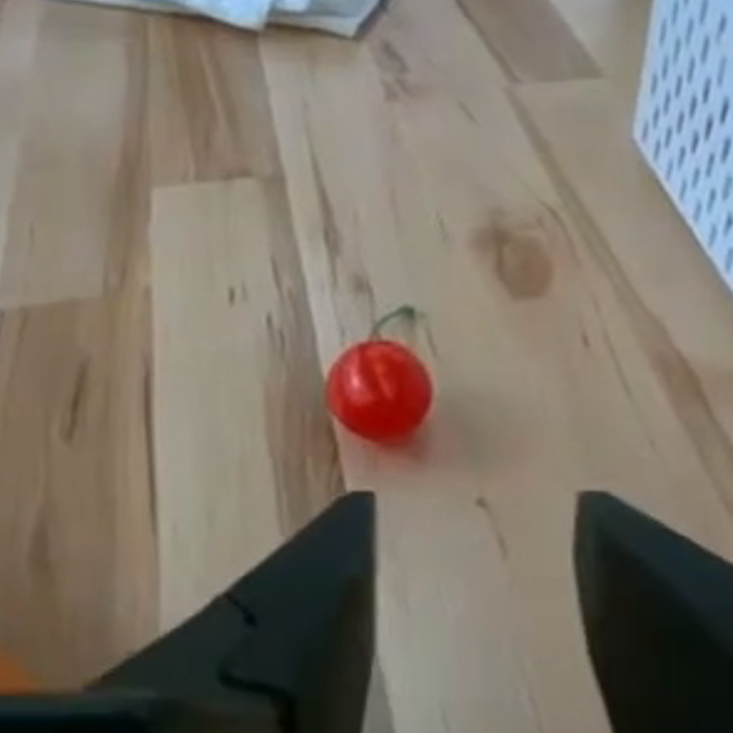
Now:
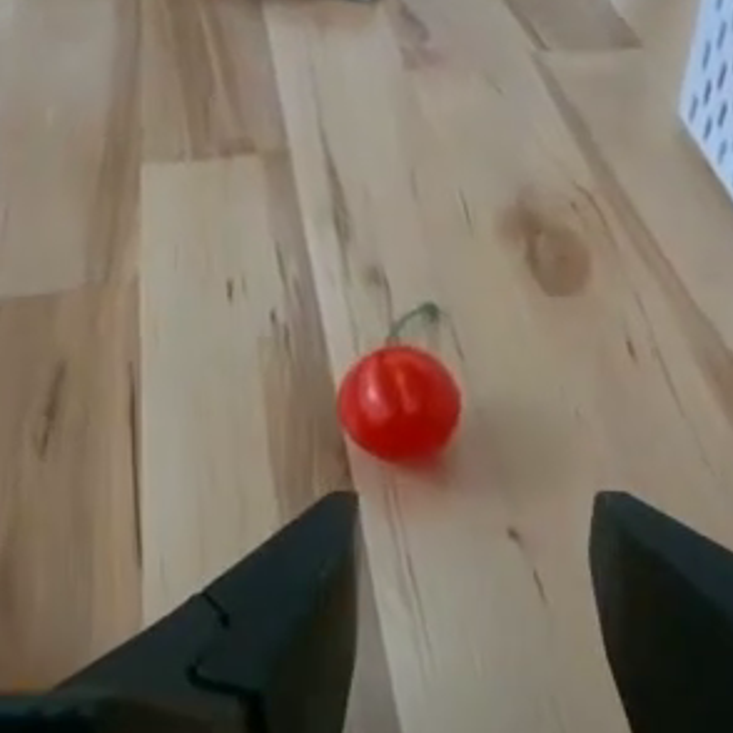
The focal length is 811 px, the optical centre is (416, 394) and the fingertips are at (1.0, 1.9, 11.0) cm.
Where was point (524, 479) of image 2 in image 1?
[491, 456]
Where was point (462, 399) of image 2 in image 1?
[434, 386]
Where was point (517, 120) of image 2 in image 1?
[489, 146]
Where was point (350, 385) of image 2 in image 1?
[336, 374]
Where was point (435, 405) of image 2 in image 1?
[410, 391]
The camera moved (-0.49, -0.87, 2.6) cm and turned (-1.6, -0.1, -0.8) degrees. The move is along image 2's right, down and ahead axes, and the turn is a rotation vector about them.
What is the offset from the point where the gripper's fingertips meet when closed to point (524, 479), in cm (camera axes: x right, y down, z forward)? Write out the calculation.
Match in image 1: (491, 456)
Lens distortion: small
Without the rotation = (491, 456) rotated by (1.6, 0.1, 0.8) degrees = (492, 434)
Disparity in y = 434 - 479 = -45 px
Pixels from centre = 434 - 394 = 40 px
Depth = (focal length · move down - pixels from centre · move ahead) / disparity = (811 · (-0.87) - 40 · 2.6) / (-45) = (-705.57 - 104) / (-45) = -809.57 / (-45) = 18.0 cm
Right of the camera = (x - centre x) · depth / focal length = (524 - 416) · 18.0 / 811 = 2.4 cm
Down from the camera = (y - centre y) · depth / focal length = (479 - 394) · 18.0 / 811 = 1.9 cm
From the fingertips = (right, down, depth) - fingertips = (2.4, 1.9, 18.0) - (1.0, 1.9, 11.0) = (1.4, 0.0, 7.0) cm
Is that point where the fingertips would close? no
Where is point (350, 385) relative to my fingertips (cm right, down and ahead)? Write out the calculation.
Match in image 1: (336, 374)
Lens distortion: small
Without the rotation = (336, 374) rotated by (1.6, 0.1, 0.8) degrees = (338, 350)
Disparity in y = 350 - 385 = -35 px
Pixels from centre = 350 - 394 = -44 px
Depth = (focal length · move down - pixels from centre · move ahead) / disparity = (811 · (-0.87) - (-44) · 2.6) / (-35) = (-705.57 - (-114.4)) / (-35) = -591.17 / (-35) = 16.9 cm
Right of the camera = (x - centre x) · depth / focal length = (350 - 416) · 16.9 / 811 = -1.4 cm
Down from the camera = (y - centre y) · depth / focal length = (385 - 394) · 16.9 / 811 = -0.2 cm
From the fingertips = (right, down, depth) - fingertips = (-1.4, -0.2, 16.9) - (1.0, 1.9, 11.0) = (-2.4, -2.1, 5.9) cm
Is that point where the fingertips would close? no
